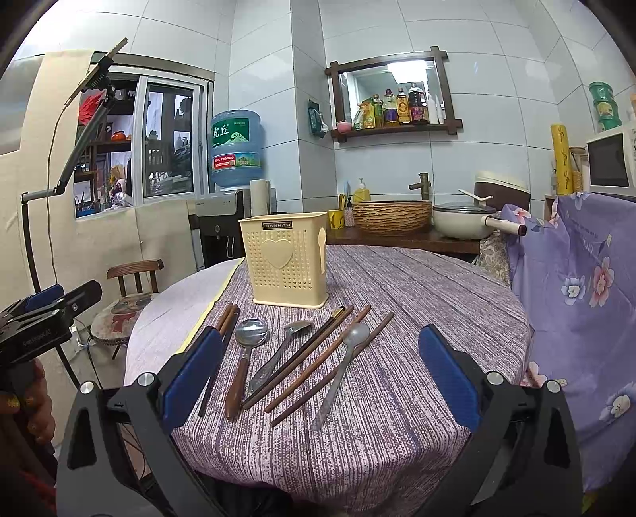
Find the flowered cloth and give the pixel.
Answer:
(576, 302)

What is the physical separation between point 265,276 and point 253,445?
0.297 meters

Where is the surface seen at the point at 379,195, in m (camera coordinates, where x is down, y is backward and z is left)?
(-0.355, -1.360, -0.353)

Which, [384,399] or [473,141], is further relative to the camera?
[473,141]

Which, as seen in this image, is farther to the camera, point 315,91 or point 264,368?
point 315,91

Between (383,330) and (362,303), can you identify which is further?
(362,303)

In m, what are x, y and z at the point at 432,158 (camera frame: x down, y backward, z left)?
(-0.539, -1.164, -0.628)

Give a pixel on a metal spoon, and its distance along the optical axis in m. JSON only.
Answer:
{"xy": [280, 351], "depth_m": 0.282}

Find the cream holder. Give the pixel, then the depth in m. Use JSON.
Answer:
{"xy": [286, 263], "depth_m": 0.396}

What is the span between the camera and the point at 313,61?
113.8 cm

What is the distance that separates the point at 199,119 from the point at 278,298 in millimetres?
1247

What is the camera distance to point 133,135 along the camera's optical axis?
78.6 centimetres

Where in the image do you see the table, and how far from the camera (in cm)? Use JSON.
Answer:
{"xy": [417, 286], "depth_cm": 46.2}

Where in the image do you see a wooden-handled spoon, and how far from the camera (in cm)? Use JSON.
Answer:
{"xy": [243, 358], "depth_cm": 26.0}

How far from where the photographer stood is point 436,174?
117.6 centimetres

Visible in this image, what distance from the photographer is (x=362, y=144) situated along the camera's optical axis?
133.4 centimetres

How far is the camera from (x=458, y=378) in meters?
0.068

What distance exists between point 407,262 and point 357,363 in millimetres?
427

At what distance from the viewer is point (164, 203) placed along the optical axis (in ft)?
3.254

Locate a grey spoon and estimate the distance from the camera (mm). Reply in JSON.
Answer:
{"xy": [341, 366], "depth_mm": 250}

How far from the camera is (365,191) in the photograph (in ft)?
4.428

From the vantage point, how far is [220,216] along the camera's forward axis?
105.1cm

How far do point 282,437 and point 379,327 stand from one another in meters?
0.203
